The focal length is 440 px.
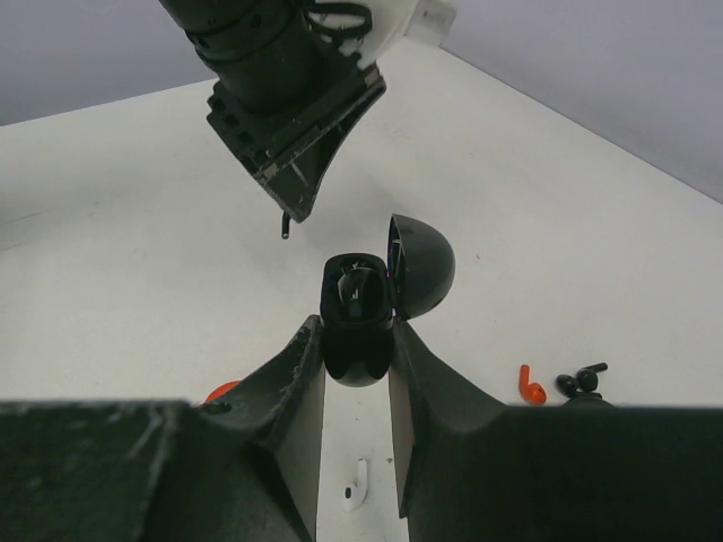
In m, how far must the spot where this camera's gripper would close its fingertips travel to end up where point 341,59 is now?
0.166

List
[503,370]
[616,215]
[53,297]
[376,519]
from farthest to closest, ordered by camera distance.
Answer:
[616,215] → [53,297] → [503,370] → [376,519]

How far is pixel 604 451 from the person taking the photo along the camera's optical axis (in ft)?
0.105

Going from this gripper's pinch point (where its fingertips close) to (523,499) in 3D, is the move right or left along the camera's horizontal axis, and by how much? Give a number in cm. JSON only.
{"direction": "right", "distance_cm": 1.6}

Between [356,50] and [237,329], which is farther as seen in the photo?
[237,329]

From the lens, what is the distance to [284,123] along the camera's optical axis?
245mm

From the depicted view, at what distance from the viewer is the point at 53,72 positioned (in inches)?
23.87

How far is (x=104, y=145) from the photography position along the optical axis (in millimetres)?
522

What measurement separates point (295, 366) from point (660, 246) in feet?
1.498

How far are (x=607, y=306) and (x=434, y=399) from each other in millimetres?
357

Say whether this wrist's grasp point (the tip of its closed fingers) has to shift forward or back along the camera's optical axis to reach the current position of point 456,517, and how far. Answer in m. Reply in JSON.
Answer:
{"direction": "back", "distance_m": 0.089}

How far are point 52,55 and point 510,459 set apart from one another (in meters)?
0.772

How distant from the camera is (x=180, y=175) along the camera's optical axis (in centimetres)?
48.5

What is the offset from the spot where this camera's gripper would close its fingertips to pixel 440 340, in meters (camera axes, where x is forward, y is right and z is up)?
(0.200, 0.062, -0.035)

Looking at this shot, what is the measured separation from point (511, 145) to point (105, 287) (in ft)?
1.552

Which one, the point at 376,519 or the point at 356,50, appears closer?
the point at 356,50

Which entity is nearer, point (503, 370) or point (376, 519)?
point (376, 519)

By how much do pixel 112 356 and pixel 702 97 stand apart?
640 millimetres

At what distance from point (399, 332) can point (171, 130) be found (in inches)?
20.79

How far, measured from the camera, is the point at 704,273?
16.06 inches

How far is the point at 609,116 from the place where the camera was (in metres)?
0.578

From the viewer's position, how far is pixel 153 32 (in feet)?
2.092

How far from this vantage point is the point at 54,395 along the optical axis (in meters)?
0.309

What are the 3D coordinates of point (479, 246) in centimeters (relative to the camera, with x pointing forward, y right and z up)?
(42.2, 11.2, 2.6)

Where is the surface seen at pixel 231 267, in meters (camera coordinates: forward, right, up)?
(0.395, -0.119, 0.006)

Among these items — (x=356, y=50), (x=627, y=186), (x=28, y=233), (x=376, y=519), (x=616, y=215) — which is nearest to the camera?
(x=356, y=50)

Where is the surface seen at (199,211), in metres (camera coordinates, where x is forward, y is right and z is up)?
(0.445, -0.166, 0.063)
